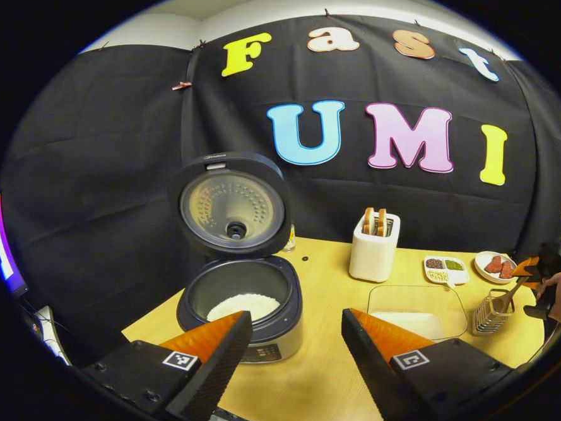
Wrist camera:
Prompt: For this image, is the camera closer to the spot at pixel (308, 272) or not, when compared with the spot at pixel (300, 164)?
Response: yes

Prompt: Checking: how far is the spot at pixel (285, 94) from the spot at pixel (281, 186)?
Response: ~666 millimeters

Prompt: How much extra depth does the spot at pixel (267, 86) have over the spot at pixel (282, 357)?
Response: ~500 millimeters

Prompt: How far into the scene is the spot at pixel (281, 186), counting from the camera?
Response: ~335 millimeters

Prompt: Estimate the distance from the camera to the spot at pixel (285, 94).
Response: ~745 millimeters

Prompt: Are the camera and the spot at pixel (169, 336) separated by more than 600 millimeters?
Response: no

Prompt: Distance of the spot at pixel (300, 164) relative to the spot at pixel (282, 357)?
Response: ~752 millimeters

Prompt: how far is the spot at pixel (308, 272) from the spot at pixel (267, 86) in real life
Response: ~898 millimeters

